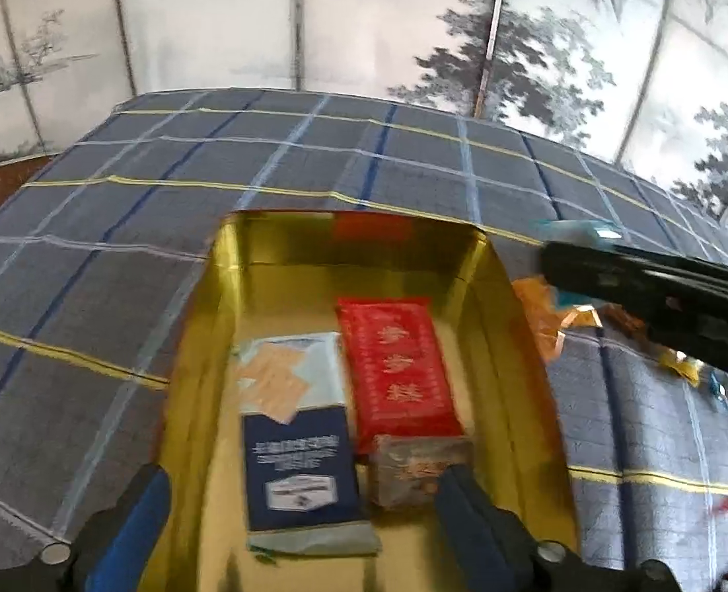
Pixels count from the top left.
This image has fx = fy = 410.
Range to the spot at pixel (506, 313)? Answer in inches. Around 9.2 in.
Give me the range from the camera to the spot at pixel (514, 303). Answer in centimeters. Around 22.4 cm.
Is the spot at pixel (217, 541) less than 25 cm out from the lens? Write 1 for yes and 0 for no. 1
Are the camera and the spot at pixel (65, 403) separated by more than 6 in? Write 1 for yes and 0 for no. 1
